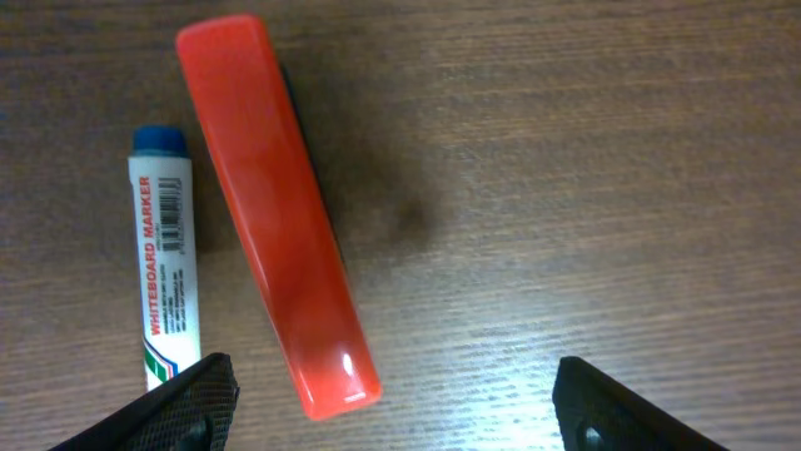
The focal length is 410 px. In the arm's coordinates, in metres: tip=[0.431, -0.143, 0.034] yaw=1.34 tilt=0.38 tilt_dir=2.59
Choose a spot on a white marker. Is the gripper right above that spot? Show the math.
White marker: at (159, 164)
Spot straight below the gripper: (381, 319)
Error right in the picture: about -0.063 m
Error up in the picture: about 0.050 m
Picture right, in the arm's axes = (cos(yaw), sin(yaw)) = (cos(1.34), sin(1.34)) = (0.229, 0.973)
Picture up, in the arm's axes = (-sin(yaw), cos(yaw)) = (-0.973, 0.229)
Move = error right * picture right + error up * picture up = -0.063 * (0.229, 0.973) + 0.050 * (-0.973, 0.229) = (-0.063, -0.050) m
Goal = tip + move = (0.431, -0.143) + (-0.063, -0.050) = (0.368, -0.193) m
Distance to move = sqrt((-0.063)^2 + (-0.050)^2) = 0.080 m
Lined up (within 0.02 m)? 0.080 >= 0.02, so no
